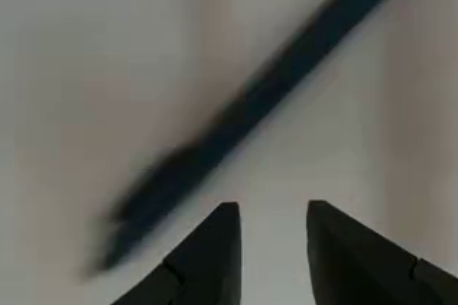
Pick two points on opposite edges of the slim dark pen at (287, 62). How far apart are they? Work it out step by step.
True size ≈ 1.0 cm
Opposite edges: (277, 52), (303, 79)
Apparent size = √((303 - 277)² + (79 - 52)²) = 37 px
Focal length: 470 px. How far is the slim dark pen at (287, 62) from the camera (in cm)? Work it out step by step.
Depth = focal length · true size / apparent size = 470 · 1.0 / 37 = 12.7 cm
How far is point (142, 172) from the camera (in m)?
0.139
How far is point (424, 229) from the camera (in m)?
0.142
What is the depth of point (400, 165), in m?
0.137
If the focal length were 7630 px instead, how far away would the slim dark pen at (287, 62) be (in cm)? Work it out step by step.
Depth = focal length · true size / apparent size = 7630 · 1.0 / 37 = 206.2 cm
